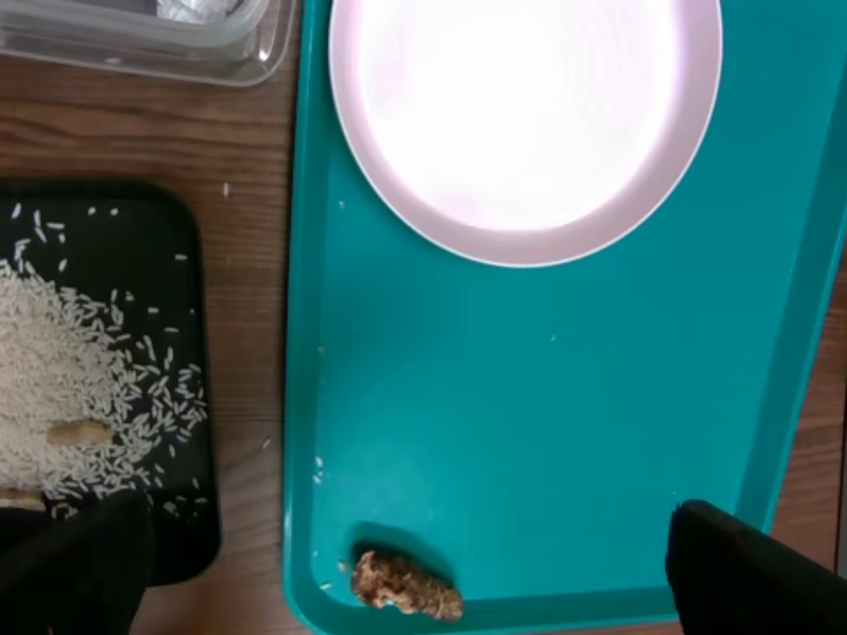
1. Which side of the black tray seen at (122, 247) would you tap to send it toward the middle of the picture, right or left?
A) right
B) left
B
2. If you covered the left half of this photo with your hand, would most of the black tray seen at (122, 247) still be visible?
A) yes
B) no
B
